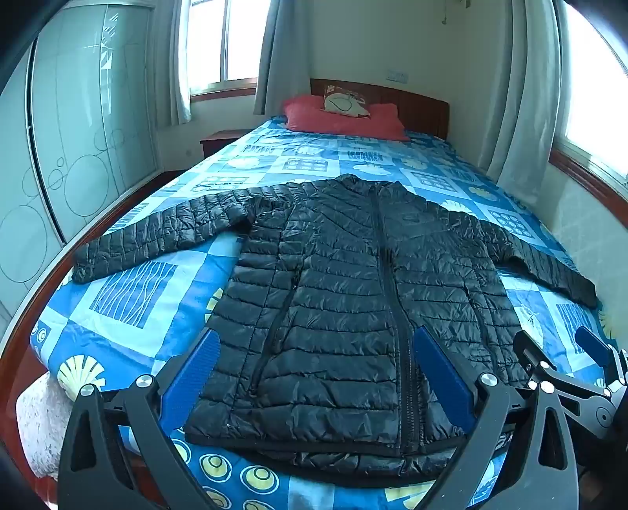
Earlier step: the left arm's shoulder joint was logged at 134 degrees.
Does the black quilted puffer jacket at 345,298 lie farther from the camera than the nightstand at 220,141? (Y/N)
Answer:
N
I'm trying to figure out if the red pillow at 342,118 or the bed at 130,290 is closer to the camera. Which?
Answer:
bed
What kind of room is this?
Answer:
It's a bedroom with windows and curtains.
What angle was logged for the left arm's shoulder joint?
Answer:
134 degrees
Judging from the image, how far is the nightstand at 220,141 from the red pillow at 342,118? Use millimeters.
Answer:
960
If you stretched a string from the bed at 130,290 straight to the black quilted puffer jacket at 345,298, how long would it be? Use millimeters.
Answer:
366
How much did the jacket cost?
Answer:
Can't tell from the photo.
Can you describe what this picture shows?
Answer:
A black quilted jacket is spread out on a bed with blue patterned bedding, with dark gripper arms with blue pads in the foreground.
